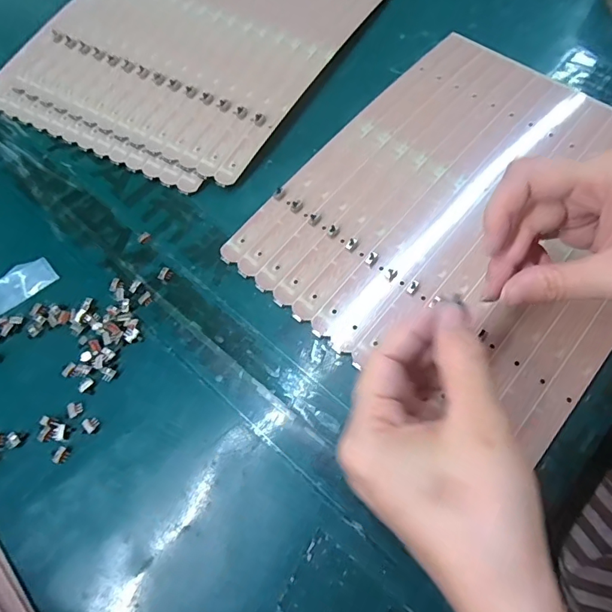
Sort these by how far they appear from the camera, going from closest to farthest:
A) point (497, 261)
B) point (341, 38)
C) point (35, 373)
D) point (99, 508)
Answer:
point (497, 261) → point (99, 508) → point (35, 373) → point (341, 38)

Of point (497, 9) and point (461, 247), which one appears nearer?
point (461, 247)

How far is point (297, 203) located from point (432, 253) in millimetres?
103

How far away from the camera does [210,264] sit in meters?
0.329

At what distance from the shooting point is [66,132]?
1.295 feet

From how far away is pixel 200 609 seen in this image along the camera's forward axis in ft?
0.815

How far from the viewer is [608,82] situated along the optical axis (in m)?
0.342

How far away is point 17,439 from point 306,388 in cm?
17.8

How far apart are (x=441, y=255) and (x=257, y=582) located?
221 mm

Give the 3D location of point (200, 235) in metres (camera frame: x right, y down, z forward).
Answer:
(-0.075, -0.052, 0.339)

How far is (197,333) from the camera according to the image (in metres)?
0.309

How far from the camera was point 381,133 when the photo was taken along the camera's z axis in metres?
0.341

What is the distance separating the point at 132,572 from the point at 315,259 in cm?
20.8

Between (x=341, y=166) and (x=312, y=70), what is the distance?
102 mm

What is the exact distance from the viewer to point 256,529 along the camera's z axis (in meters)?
0.258

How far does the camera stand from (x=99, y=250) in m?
0.347

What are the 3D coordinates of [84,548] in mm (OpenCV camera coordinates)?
(-120, 133, 269)

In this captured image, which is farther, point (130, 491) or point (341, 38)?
point (341, 38)

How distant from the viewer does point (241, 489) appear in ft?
0.872

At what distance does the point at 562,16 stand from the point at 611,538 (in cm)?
43.9

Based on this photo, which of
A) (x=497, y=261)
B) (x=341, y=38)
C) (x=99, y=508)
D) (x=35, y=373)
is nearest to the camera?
(x=497, y=261)

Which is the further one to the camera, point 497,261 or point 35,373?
point 35,373

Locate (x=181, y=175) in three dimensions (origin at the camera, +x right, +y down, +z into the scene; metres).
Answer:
(-0.093, -0.101, 0.357)
